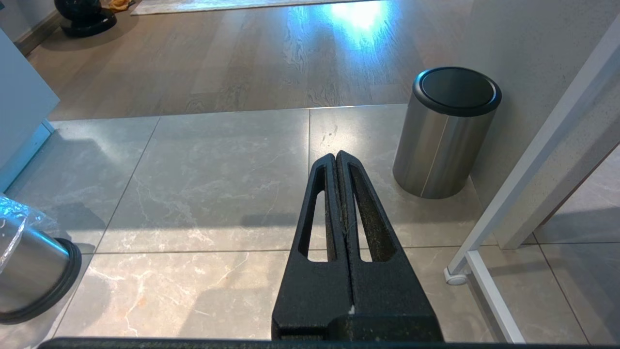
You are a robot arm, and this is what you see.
Input: Range to point (1, 122)?
Output: 94.1 cm
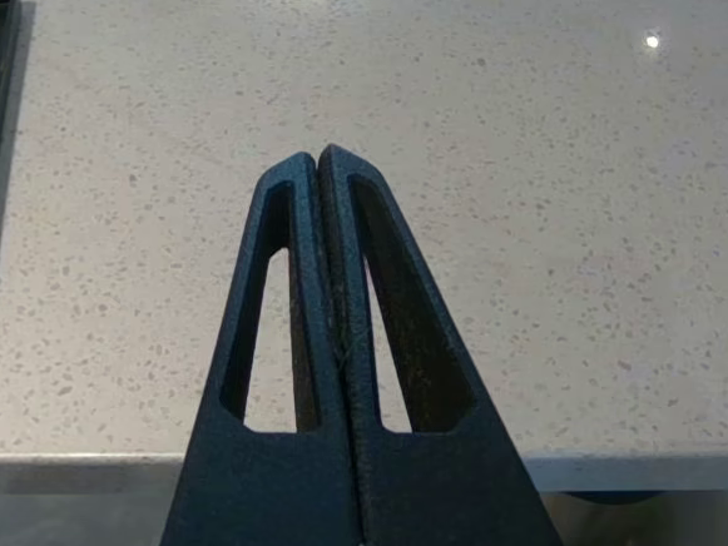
Input: Range to point (519, 26)?
Output: 46.9 cm
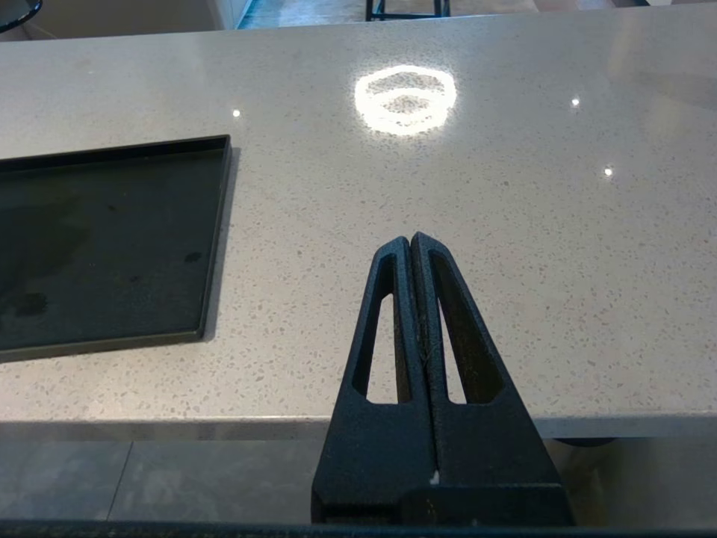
Input: Range to point (364, 194)?
Output: 44.8 cm
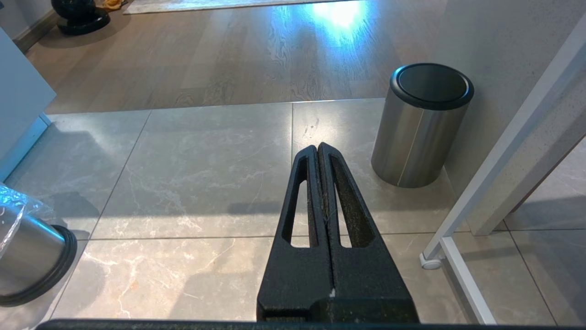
Input: Range to point (452, 135)?
Output: 76.1 cm
